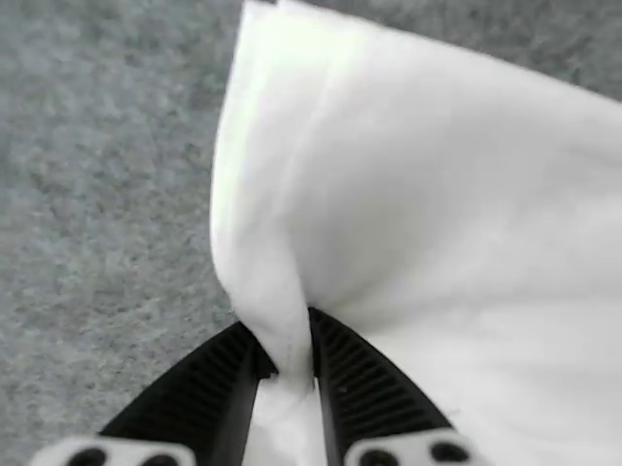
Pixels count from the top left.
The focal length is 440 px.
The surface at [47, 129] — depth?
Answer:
about 7.0 centimetres
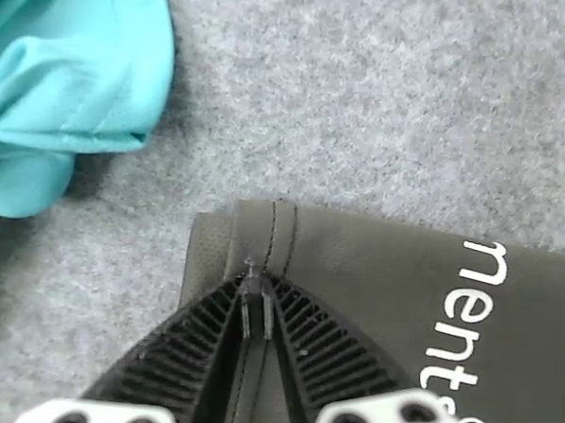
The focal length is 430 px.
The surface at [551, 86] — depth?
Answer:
about 13.8 centimetres
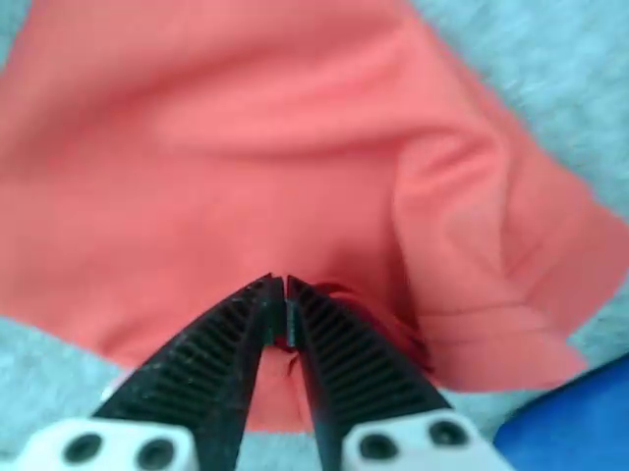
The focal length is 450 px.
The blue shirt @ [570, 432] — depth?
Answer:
about 16.7 centimetres
